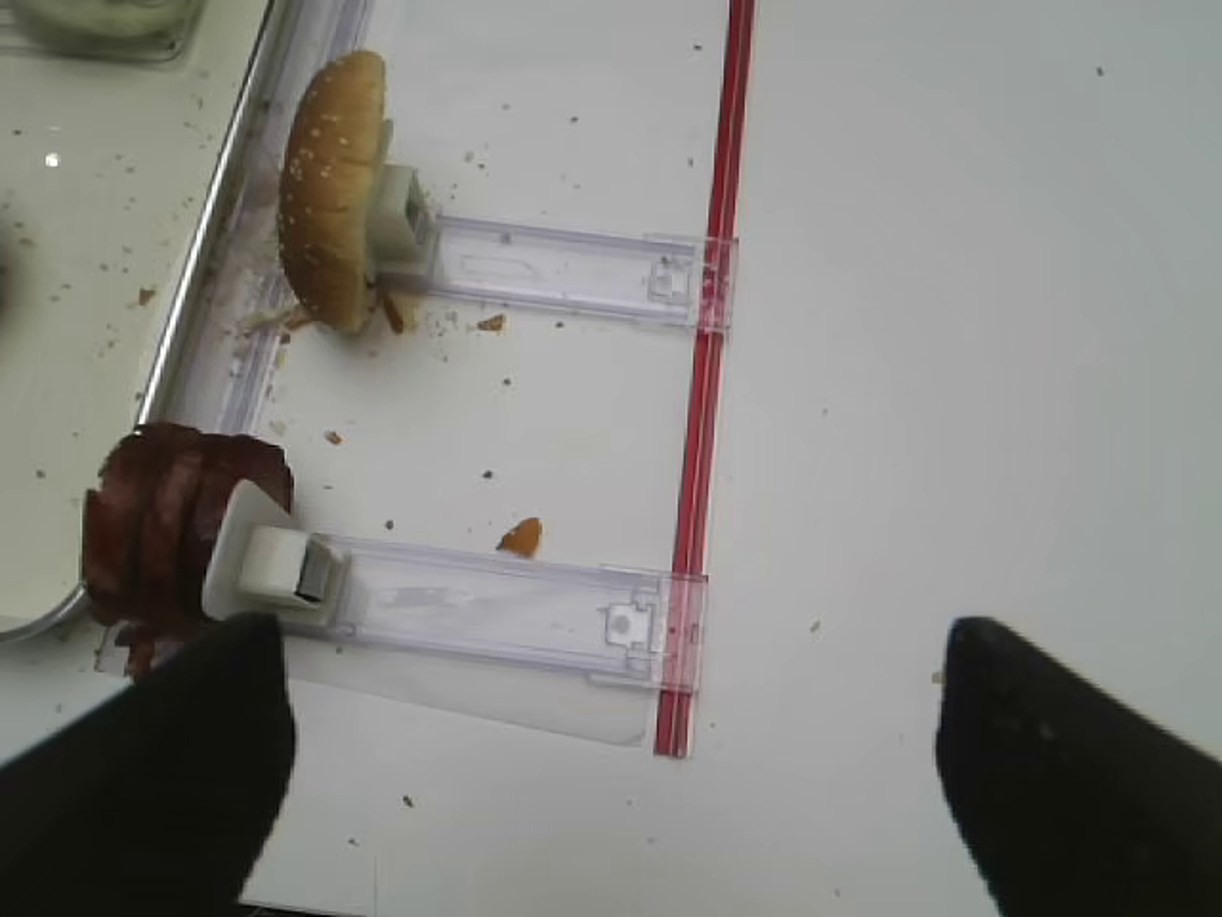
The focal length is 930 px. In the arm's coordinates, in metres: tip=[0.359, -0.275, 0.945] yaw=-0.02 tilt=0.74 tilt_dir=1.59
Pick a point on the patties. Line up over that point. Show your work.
Patties: at (163, 518)
Going straight down, the gripper lands at: (629, 747)
Offset right in the image ≈ -0.126 m
Offset up in the image ≈ 0.056 m
Image right, in the arm's axes = (cos(yaw), sin(yaw)) = (cos(-0.02), sin(-0.02)) = (1.000, -0.020)
Image up, in the arm's axes = (-sin(yaw), cos(yaw)) = (0.020, 1.000)
Move = offset right × image right + offset up × image up = -0.126 × (1.000, -0.020) + 0.056 × (0.020, 1.000) = (-0.125, 0.059) m
Goal = tip + move = (0.359, -0.275) + (-0.125, 0.059) = (0.234, -0.216) m
Distance to move = √((-0.125)² + 0.059²) = 0.138 m
Already lined up (within 0.02 m)? 0.138 ≥ 0.02, so no
